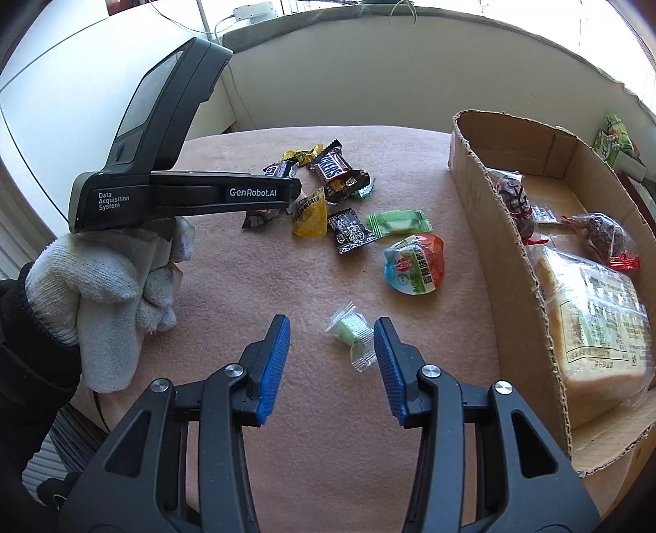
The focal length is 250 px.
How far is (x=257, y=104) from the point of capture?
66.1 centimetres

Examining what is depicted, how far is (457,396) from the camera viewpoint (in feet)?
0.202

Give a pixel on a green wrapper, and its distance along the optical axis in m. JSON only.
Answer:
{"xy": [399, 221], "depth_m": 0.179}

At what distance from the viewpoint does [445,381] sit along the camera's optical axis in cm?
6.8

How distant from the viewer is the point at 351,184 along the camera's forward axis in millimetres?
194

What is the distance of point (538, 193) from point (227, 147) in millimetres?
391

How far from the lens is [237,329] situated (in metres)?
0.154

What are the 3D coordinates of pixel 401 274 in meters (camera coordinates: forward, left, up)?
(0.148, -0.043, -0.010)

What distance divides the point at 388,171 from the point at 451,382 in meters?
0.200

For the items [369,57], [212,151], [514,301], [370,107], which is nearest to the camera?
[514,301]

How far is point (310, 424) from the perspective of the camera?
0.370ft

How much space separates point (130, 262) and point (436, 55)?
689mm

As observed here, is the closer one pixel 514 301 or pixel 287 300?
pixel 514 301

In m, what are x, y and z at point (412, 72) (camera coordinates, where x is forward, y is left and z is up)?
(0.479, -0.206, 0.465)

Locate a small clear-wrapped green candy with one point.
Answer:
[349,330]

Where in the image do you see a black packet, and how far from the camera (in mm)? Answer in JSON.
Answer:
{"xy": [349, 231], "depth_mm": 175}

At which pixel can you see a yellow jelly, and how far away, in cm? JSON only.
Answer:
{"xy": [311, 215], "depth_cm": 18.6}

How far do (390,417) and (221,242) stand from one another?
185mm

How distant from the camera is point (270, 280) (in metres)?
0.175

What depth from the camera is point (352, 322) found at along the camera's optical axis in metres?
0.134

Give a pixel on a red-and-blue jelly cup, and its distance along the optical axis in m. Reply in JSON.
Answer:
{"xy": [416, 263], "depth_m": 0.147}

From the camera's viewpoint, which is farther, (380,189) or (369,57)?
(369,57)

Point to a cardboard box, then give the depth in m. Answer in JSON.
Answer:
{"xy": [492, 213], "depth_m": 0.116}
